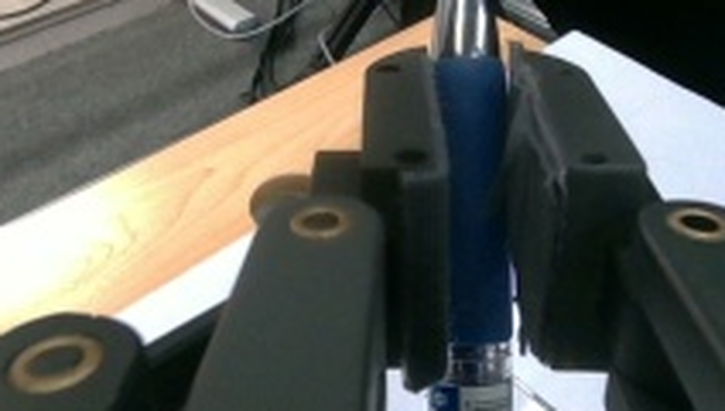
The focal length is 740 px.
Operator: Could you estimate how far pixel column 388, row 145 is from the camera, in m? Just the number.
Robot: 0.087
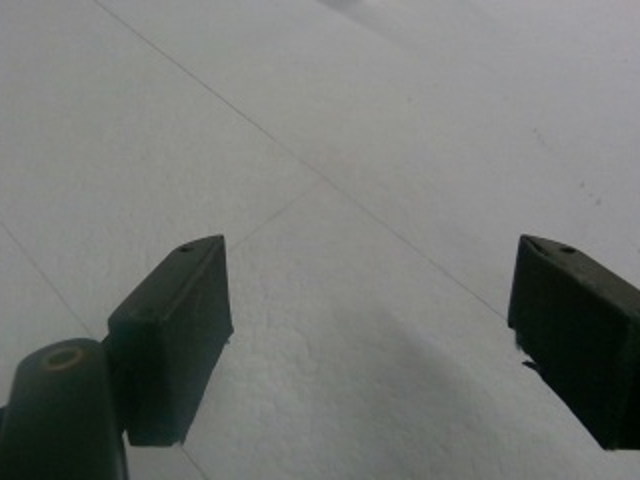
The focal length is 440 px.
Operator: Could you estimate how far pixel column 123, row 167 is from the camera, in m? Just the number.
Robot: 0.162
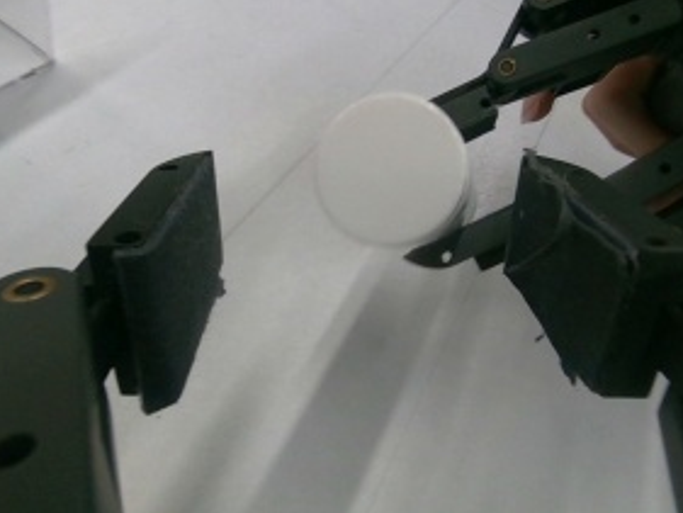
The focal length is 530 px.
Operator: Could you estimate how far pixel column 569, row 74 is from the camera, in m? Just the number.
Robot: 0.148
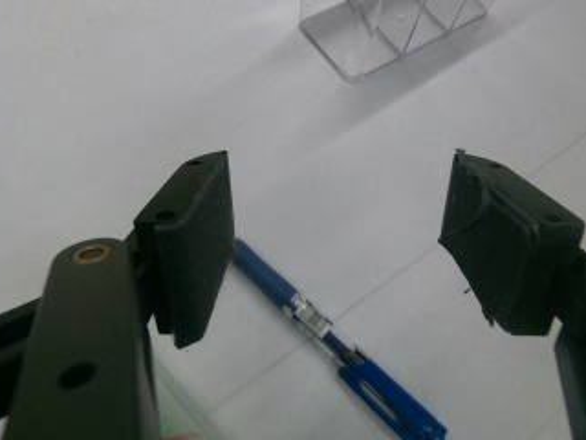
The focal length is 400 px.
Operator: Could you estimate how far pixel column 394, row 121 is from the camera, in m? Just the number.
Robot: 0.231
